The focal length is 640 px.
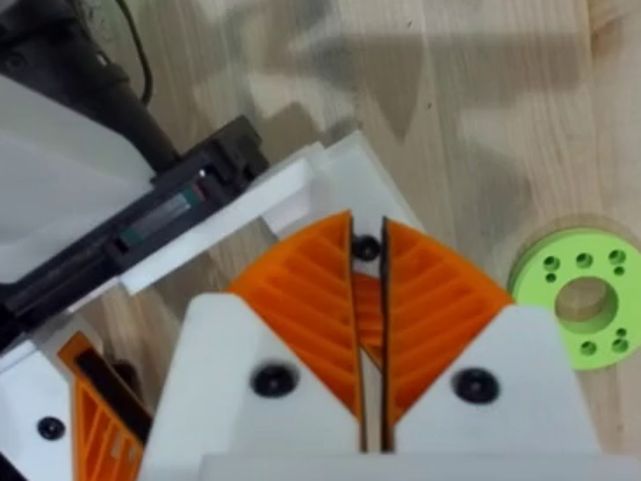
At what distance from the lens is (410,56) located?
0.37 metres

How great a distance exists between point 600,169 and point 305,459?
1.100ft

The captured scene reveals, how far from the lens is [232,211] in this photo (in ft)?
0.66

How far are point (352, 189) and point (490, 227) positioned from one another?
8.31 inches

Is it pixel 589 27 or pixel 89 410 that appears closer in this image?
pixel 89 410

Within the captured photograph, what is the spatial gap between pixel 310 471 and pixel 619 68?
1.130 ft

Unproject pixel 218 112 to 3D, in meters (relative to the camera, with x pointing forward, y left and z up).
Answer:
(0.390, 0.062, 0.078)

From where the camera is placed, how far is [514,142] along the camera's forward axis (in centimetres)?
37.8

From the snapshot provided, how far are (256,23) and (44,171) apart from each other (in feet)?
0.77

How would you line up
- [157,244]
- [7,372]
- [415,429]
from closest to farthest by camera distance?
[415,429] → [157,244] → [7,372]

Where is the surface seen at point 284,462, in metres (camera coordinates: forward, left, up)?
(0.100, 0.005, -0.034)

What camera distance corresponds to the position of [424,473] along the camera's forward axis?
9.7 centimetres

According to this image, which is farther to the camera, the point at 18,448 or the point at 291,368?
the point at 18,448

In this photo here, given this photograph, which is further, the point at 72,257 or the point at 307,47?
the point at 307,47

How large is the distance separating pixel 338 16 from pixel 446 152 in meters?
0.10

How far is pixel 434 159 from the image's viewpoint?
0.39 m

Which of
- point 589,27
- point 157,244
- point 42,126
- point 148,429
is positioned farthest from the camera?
point 589,27

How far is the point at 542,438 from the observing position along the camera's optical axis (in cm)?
10.3

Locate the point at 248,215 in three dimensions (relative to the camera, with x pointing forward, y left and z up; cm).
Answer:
(20.2, 2.3, 0.8)

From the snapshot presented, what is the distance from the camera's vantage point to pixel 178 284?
0.42 metres

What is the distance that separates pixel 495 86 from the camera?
37.0cm

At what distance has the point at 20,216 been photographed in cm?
18.1

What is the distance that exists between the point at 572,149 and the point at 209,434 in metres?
0.33
